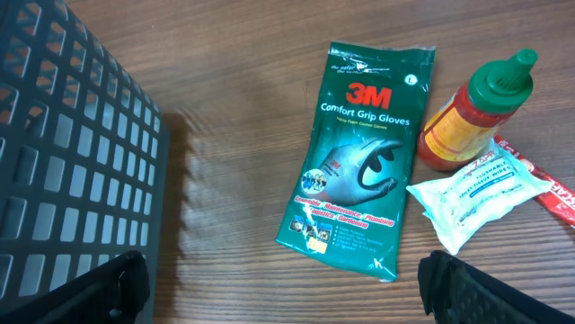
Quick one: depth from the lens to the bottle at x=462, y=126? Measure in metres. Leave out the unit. 0.26
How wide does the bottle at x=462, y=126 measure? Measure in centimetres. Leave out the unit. 5
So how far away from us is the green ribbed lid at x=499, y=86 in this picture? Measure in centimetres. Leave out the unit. 22
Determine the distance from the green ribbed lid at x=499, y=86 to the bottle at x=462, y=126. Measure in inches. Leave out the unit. 2
